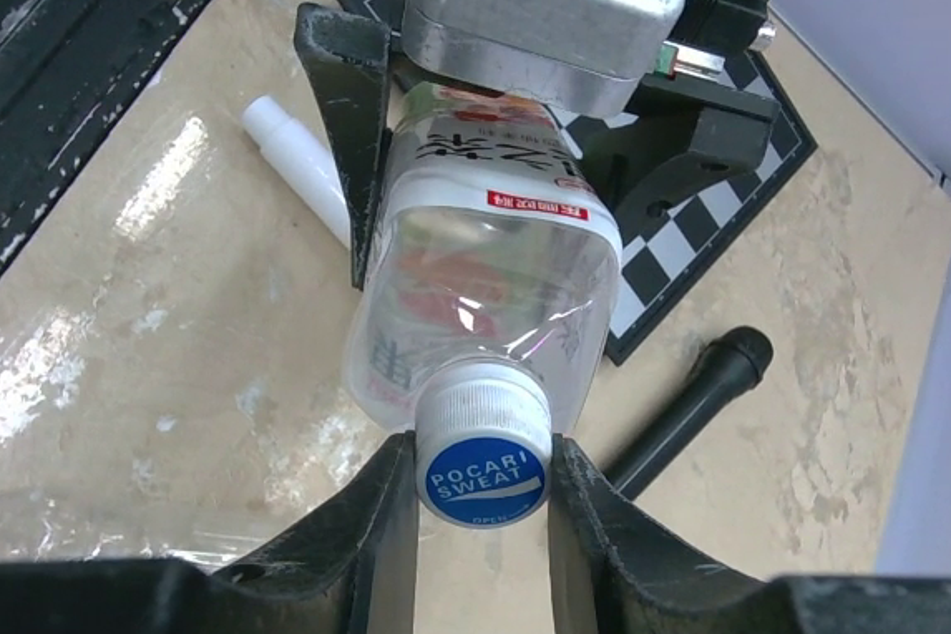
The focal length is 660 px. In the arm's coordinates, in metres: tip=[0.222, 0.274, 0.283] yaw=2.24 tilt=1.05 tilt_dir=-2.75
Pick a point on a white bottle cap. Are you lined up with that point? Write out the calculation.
White bottle cap: pixel (483, 417)
Going straight down, the gripper lands at: (291, 448)
Offset right in the picture ≈ -0.009 m, ignoring height (the point only appears right of the landing spot because of the viewpoint)
Offset up in the picture ≈ 0.007 m
Picture right, in the arm's axes = (cos(yaw), sin(yaw)) = (cos(2.24), sin(2.24)) = (-0.620, 0.784)
Picture up, in the arm's axes = (-sin(yaw), cos(yaw)) = (-0.784, -0.620)
Move = offset right × picture right + offset up × picture up = -0.009 × (-0.620, 0.784) + 0.007 × (-0.784, -0.620) = (0.000, -0.011) m
New position = tip + move = (0.222, 0.274) + (0.000, -0.011) = (0.222, 0.263) m
Distance to move = √(0.000² + (-0.011)²) = 0.011 m
Lined up (within 0.02 m)? 0.011 < 0.02, so yes
